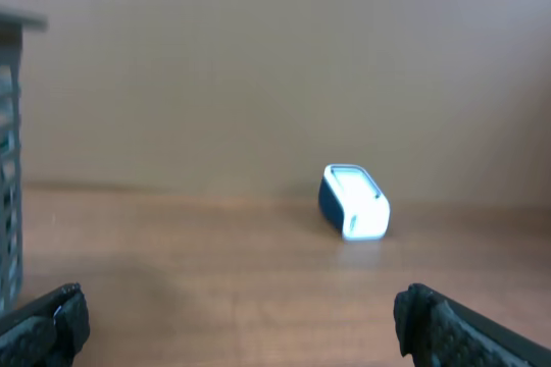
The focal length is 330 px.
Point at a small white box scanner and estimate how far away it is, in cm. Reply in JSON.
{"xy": [353, 203], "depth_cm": 54.0}
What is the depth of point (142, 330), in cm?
33.8
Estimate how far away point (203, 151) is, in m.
0.62
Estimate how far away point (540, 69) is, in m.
0.65
